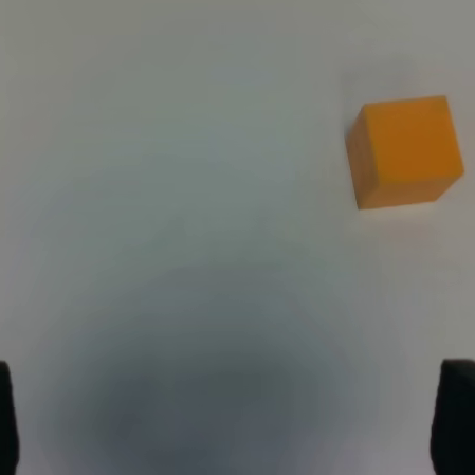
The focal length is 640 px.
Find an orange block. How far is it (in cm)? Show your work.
Pixel: (402, 142)
Edge pixels: (349, 158), (457, 145)
Size in the image = √((457 − 349)² + (158 − 145)²) = 109 px
True size ≈ 5.2 cm
Distance from the camera = focal length × true size / size in the image = 640 × 5.2 / 109 = 30.5 cm
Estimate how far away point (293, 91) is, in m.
0.348
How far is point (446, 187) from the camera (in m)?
0.309
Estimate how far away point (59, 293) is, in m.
0.308
